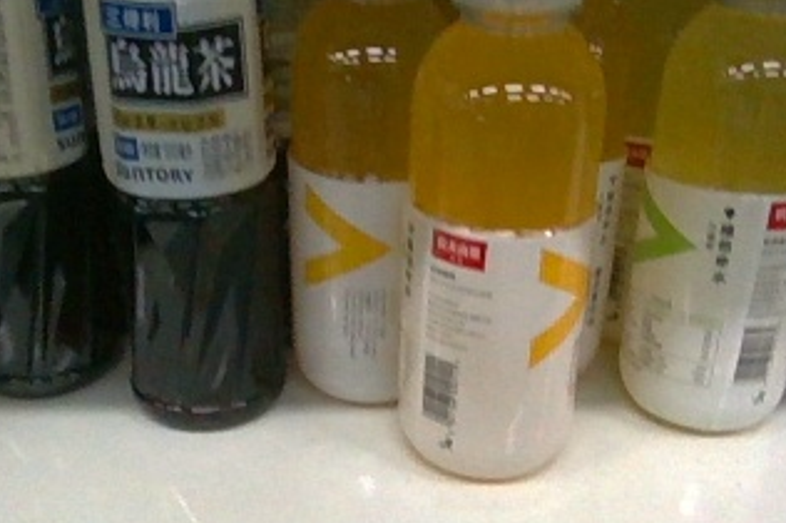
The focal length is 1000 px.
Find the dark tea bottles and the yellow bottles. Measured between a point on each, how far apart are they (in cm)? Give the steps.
Dark tea bottles: at (182, 138), depth ≈ 33.6 cm
Yellow bottles: at (501, 212), depth ≈ 31.4 cm
Difference across the image ≈ 10.7 cm
Depth difference = 33.6 - 31.4 = 2.2 cm
Total distance = sqrt(difference across the image^2 + depth difference^2) = sqrt(10.7^2 + 2.2^2) = 10.9 cm
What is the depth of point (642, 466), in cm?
37.8
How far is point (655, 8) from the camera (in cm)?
35.3
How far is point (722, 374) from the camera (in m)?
0.376
